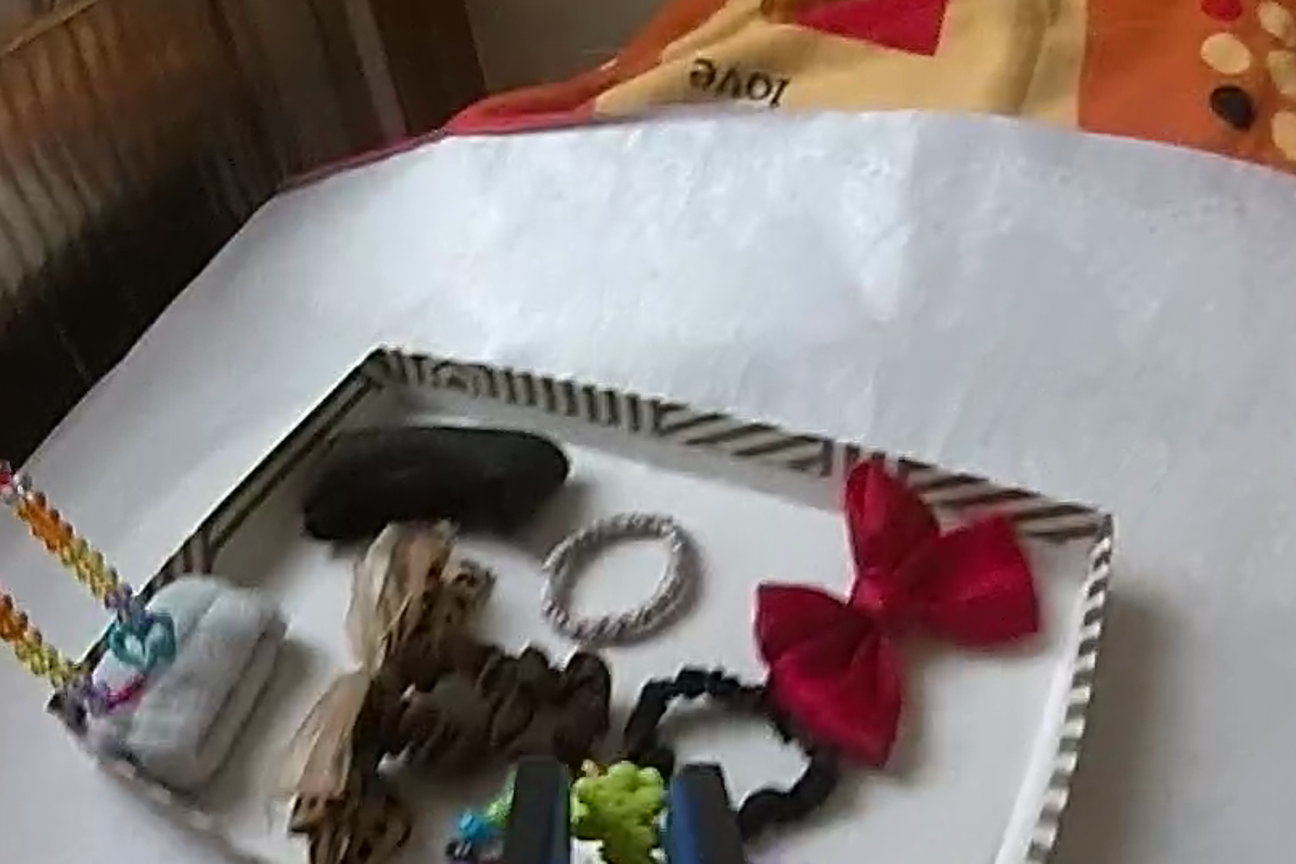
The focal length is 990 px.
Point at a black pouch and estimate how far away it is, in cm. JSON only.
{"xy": [435, 475], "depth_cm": 38.3}
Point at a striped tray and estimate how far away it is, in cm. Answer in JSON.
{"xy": [1068, 728], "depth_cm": 27.4}
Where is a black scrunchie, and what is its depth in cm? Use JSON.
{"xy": [730, 711], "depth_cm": 32.5}
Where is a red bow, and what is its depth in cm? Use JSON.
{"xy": [891, 604], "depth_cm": 32.1}
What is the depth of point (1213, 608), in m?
0.32
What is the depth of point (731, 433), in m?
0.38
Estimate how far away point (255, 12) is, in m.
0.67
